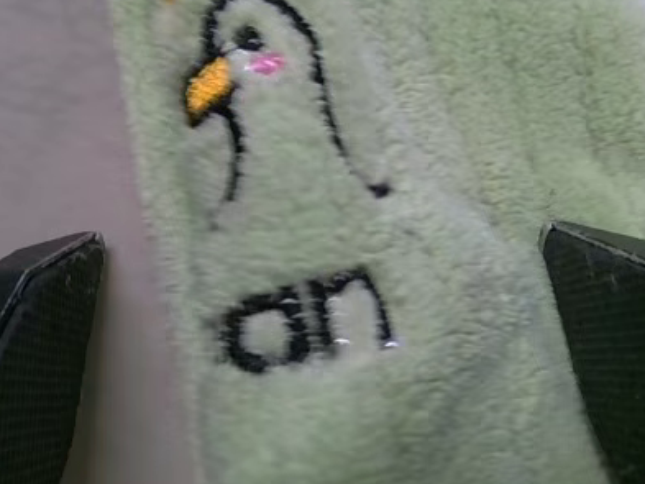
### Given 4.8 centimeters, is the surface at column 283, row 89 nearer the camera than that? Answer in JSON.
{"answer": false}

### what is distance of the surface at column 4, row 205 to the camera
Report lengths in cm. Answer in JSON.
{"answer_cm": 9.3}

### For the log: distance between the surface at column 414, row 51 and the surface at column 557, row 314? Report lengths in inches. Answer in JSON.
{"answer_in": 1.7}

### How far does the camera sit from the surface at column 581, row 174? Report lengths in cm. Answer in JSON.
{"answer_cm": 11.1}

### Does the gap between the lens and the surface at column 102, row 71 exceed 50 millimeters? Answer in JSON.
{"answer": true}

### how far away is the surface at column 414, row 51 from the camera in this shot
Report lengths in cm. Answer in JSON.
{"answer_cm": 10.1}

